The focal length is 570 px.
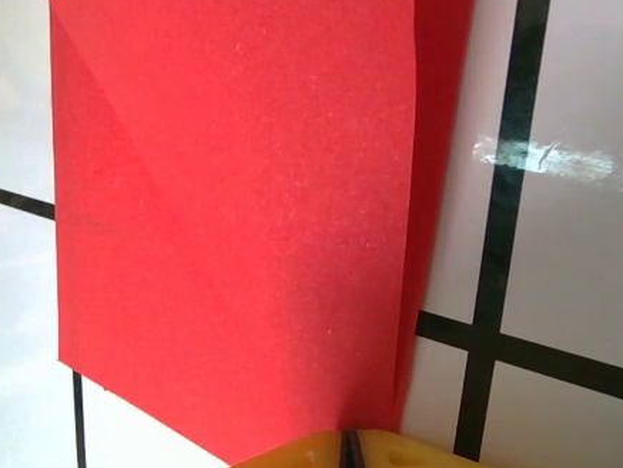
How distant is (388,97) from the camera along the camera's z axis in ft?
0.246

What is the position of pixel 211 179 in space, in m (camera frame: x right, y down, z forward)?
(-0.017, -0.009, 0.098)

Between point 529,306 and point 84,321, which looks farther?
point 84,321

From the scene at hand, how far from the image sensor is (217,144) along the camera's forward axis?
95 mm

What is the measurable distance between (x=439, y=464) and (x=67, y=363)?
10.5 centimetres

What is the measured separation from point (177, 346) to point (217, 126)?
46 mm

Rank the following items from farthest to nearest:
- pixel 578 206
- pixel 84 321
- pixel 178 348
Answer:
pixel 84 321
pixel 178 348
pixel 578 206

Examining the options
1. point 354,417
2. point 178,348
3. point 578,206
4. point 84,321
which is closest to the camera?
point 578,206

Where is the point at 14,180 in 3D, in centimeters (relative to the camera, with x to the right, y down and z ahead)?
(-7.4, -1.3, 14.4)

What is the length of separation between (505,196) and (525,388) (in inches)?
1.02

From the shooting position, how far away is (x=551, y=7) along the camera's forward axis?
0.212ft

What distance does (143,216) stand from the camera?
4.52 inches

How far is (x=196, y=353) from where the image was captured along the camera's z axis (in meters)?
0.111

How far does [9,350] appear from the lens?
0.162 m

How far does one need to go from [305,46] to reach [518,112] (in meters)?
0.031

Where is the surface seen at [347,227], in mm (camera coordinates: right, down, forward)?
(5, -1, 83)

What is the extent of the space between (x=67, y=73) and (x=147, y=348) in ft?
0.200

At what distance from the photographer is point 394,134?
0.076 metres

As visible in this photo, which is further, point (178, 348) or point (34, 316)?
point (34, 316)

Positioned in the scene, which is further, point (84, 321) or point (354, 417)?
point (84, 321)

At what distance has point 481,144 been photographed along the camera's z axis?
0.237 ft

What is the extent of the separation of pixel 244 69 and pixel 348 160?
0.023 meters

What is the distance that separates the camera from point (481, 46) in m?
0.070
